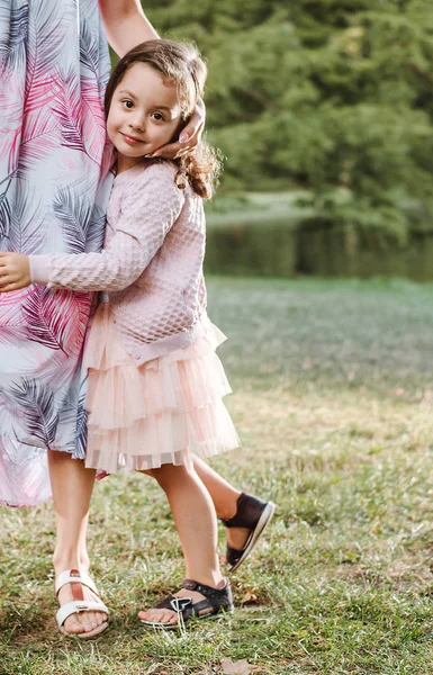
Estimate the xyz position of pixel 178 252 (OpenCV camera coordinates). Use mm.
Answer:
(-92, -204, 2129)

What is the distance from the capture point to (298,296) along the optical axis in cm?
962

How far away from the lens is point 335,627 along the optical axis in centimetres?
207

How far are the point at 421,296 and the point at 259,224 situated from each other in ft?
23.1

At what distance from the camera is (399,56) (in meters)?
13.7

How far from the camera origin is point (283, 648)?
78.9 inches

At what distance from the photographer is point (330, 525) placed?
9.33ft

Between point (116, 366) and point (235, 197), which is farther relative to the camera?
point (235, 197)

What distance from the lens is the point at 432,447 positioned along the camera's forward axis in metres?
3.65

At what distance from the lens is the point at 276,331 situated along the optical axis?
23.1 ft

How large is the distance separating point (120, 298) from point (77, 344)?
0.15m

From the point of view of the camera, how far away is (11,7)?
1990 millimetres

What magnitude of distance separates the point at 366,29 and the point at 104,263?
13303mm

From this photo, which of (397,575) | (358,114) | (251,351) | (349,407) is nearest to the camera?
(397,575)

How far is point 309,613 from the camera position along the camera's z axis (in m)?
2.18

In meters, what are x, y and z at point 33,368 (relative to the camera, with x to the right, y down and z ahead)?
(-0.42, 0.07, 2.05)

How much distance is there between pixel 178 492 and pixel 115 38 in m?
1.18

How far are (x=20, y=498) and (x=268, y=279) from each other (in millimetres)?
10715

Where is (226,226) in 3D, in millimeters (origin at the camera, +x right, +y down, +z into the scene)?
(189, -2064, 16547)

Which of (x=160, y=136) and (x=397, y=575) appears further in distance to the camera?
(x=397, y=575)

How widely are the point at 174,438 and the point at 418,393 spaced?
2892 mm

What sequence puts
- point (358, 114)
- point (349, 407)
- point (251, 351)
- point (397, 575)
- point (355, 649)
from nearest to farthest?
1. point (355, 649)
2. point (397, 575)
3. point (349, 407)
4. point (251, 351)
5. point (358, 114)
